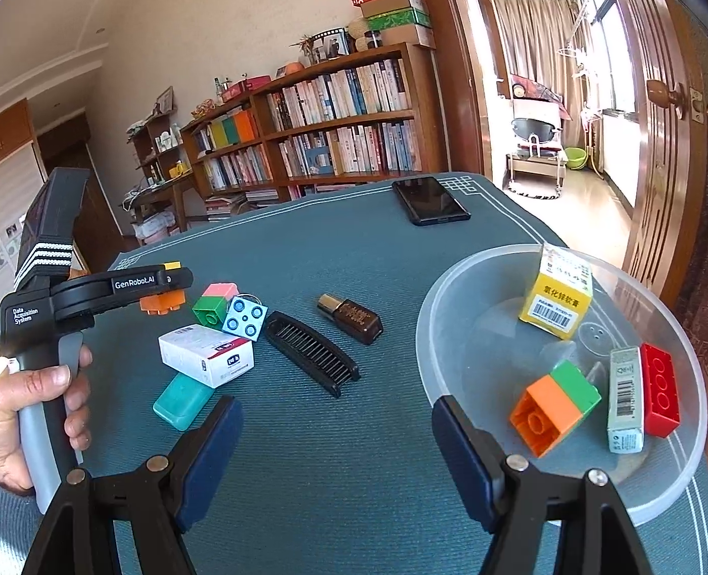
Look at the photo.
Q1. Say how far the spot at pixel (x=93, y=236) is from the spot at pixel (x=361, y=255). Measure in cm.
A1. Approximately 498.5 centimetres

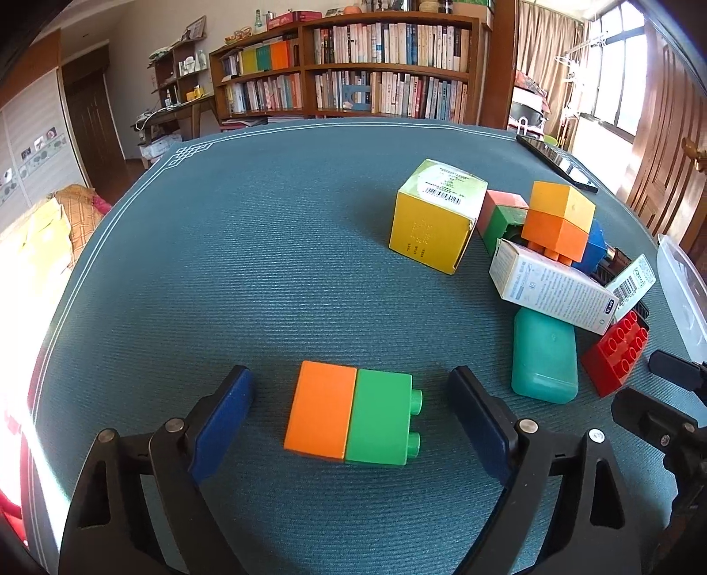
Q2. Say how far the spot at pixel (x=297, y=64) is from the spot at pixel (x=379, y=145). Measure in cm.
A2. Approximately 127.8 centimetres

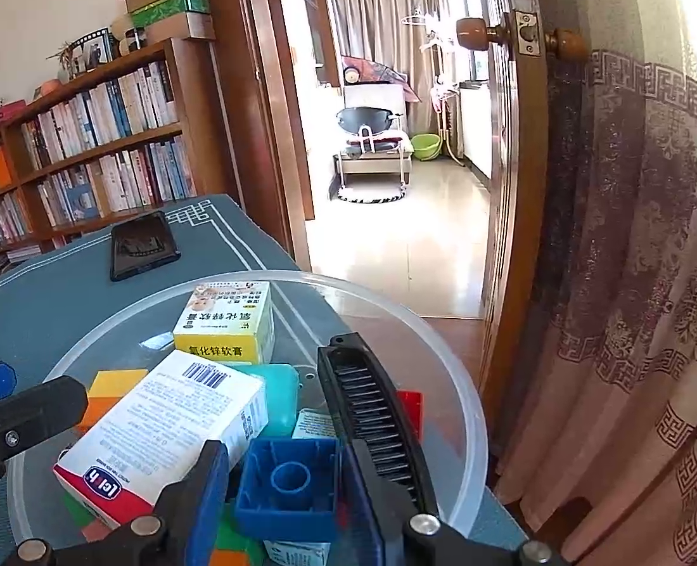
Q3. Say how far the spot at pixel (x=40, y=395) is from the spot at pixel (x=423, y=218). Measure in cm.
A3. Approximately 267.6 centimetres

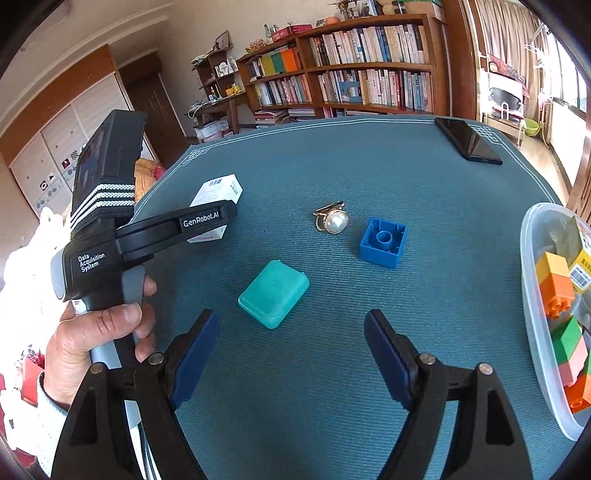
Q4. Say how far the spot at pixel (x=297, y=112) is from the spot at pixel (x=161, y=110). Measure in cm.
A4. Approximately 395.7 centimetres

